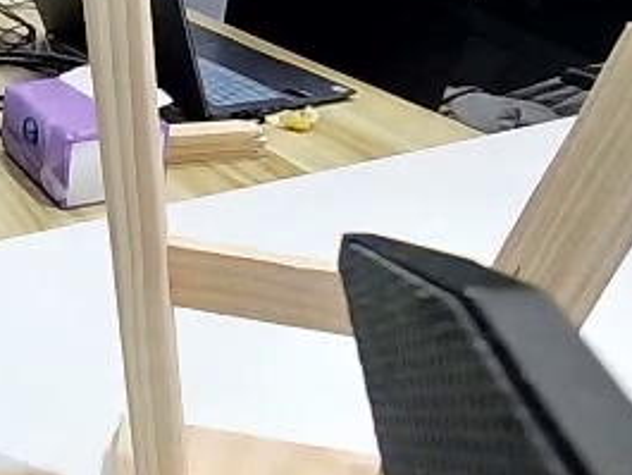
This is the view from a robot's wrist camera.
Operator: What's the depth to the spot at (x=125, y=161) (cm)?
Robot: About 16 cm
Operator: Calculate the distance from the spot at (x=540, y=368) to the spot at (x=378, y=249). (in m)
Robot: About 0.03 m
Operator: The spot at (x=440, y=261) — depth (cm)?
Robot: About 9 cm
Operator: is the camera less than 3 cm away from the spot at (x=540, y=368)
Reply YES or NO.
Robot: NO
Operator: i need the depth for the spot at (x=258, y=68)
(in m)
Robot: About 0.94 m
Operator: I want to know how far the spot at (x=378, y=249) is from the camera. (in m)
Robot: About 0.10 m
